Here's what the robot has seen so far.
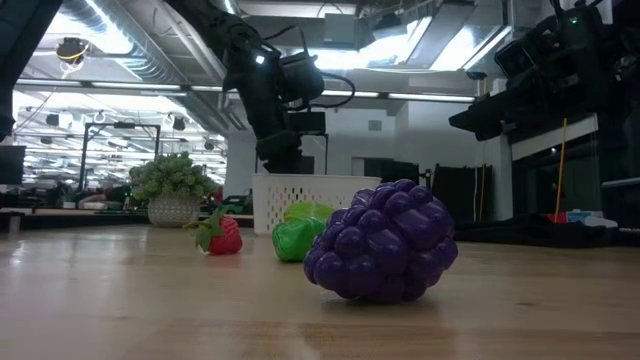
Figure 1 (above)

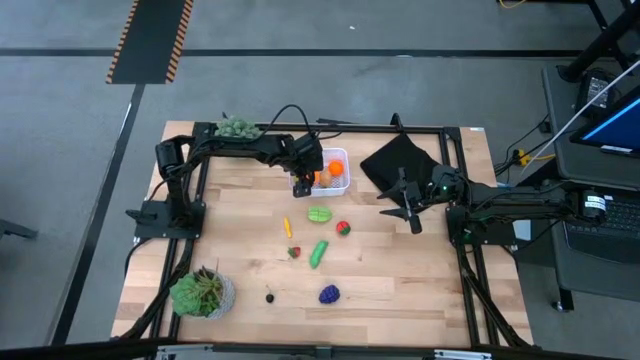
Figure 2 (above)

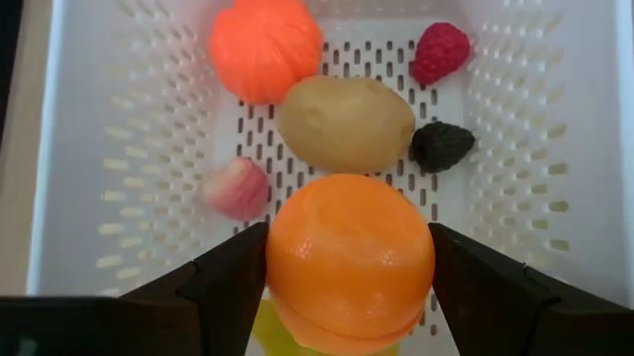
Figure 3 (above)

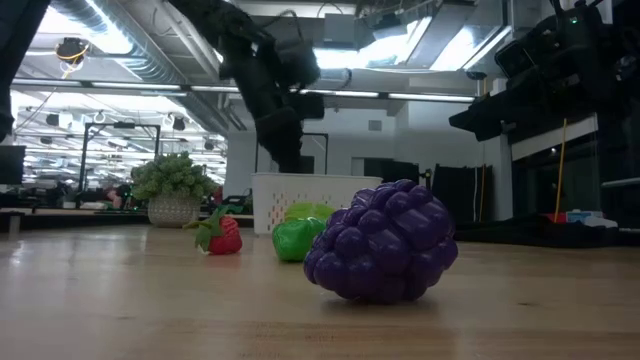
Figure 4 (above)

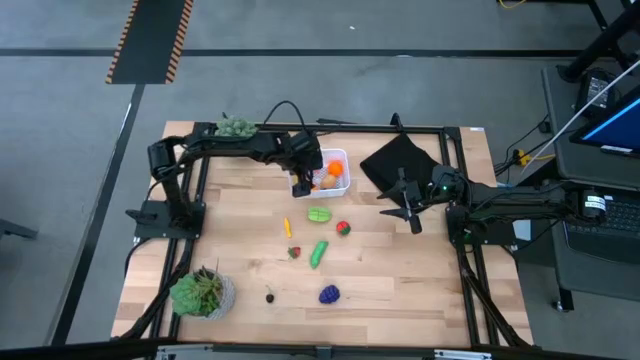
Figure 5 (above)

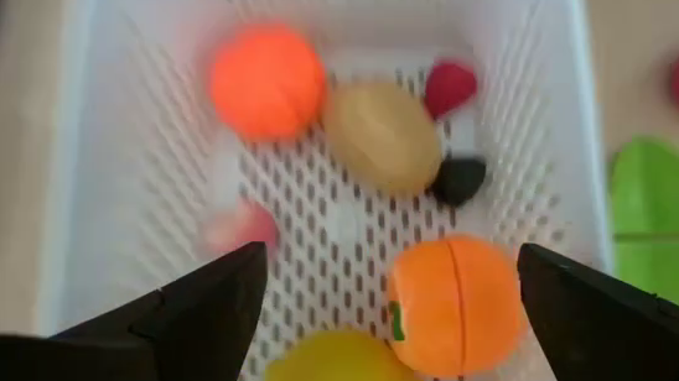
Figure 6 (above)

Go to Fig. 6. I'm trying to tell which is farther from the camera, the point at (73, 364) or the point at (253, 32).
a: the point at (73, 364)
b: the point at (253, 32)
b
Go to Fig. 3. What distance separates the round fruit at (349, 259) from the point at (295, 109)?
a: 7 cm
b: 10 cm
a
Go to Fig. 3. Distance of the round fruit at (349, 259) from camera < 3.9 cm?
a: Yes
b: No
b
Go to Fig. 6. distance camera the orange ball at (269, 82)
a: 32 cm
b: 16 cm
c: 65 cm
b
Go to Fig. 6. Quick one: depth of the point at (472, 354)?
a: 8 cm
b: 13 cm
b
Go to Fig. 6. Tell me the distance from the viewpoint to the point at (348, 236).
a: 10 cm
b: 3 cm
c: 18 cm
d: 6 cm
c
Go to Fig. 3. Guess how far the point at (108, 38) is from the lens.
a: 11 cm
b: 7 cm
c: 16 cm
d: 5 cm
a
